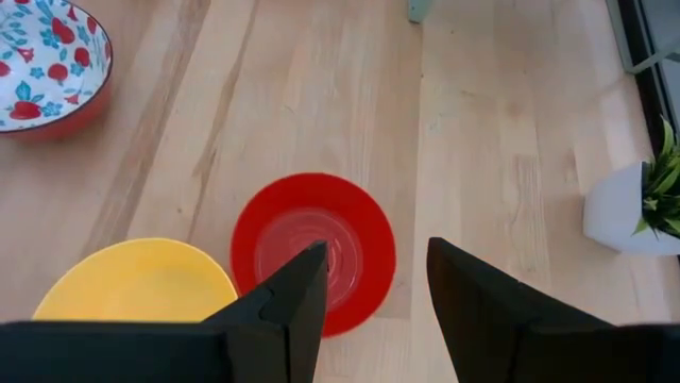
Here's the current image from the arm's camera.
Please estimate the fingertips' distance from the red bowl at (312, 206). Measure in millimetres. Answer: Around 183mm.
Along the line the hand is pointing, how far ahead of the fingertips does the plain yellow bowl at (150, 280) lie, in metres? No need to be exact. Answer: Around 0.11m.
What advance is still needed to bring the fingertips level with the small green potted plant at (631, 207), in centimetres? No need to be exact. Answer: Around 18cm.
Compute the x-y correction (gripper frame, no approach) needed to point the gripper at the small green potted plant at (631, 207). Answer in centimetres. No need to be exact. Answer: 24cm right, 6cm down.
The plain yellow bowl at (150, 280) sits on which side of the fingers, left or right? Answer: Left.
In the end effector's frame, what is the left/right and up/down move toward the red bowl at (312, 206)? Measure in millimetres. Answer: 35mm left, 56mm down.
